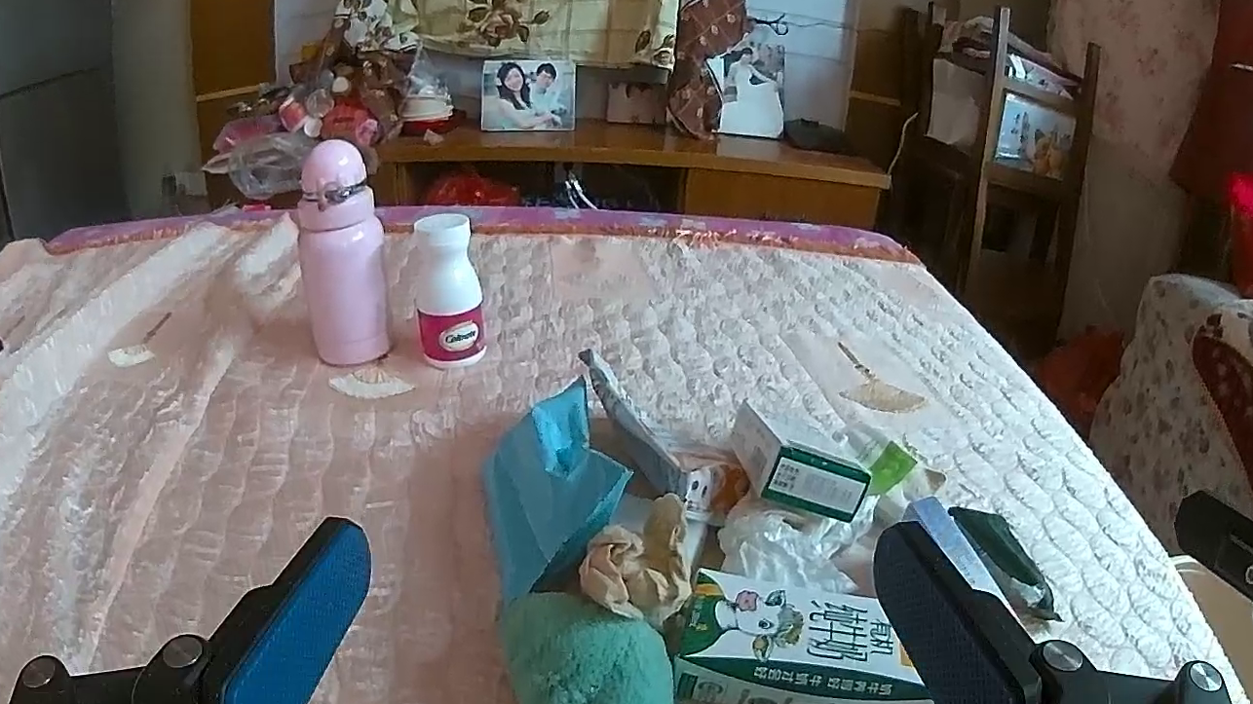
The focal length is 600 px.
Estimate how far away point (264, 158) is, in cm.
123.7
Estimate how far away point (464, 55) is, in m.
1.425
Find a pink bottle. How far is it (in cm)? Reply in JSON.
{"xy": [340, 230], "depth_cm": 37.8}
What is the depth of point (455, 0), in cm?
133.4
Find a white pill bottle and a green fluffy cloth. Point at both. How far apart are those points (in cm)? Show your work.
White pill bottle: at (448, 296), depth ≈ 40.5 cm
Green fluffy cloth: at (589, 674), depth ≈ 18.7 cm
Difference in the image plane ≈ 18.9 cm
Depth difference = 40.5 - 18.7 = 21.8 cm
Distance = √(difference in the image plane² + depth difference²) = √(18.9² + 21.8²) = 28.9 cm
